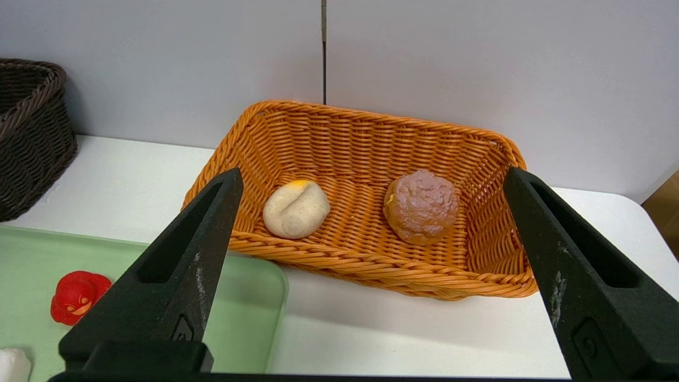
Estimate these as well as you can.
**the cream bun broader than 3.9 inches
Reply YES or NO.**
NO

**gripper aperture needed for the pink puff in inches?**
It's about 2.8 inches across.

**Depth check: which is nearer the camera, the orange basket or the pink puff?**
The closer one is the orange basket.

**Work out how far the duck is from the camera's viewpoint. Answer in inches.**
That's 11.1 inches.

